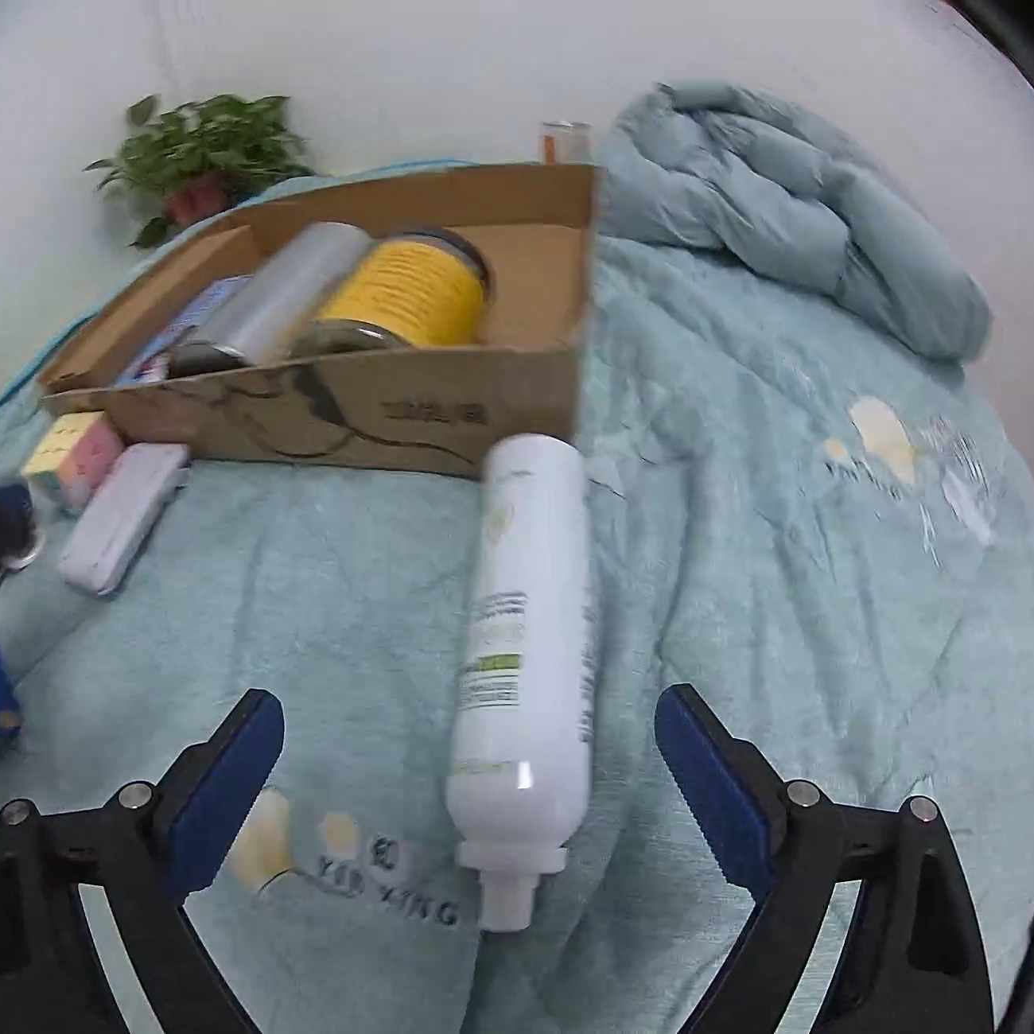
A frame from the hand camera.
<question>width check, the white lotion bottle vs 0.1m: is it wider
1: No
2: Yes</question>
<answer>1</answer>
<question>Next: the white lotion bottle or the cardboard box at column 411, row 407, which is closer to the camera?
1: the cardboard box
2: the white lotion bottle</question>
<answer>2</answer>
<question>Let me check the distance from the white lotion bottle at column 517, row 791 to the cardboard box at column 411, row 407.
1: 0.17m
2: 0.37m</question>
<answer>1</answer>
